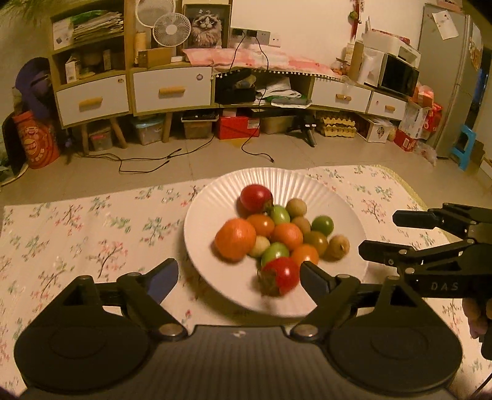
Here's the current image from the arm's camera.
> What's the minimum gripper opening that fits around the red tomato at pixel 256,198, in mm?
39 mm
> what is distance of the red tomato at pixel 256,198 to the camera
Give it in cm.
26.9 cm
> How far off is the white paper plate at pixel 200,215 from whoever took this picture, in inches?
10.2 in
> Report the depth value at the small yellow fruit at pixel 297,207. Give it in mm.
281 mm
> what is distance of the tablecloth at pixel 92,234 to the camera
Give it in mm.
257 mm
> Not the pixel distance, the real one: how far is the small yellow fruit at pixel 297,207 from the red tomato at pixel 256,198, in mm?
55 mm
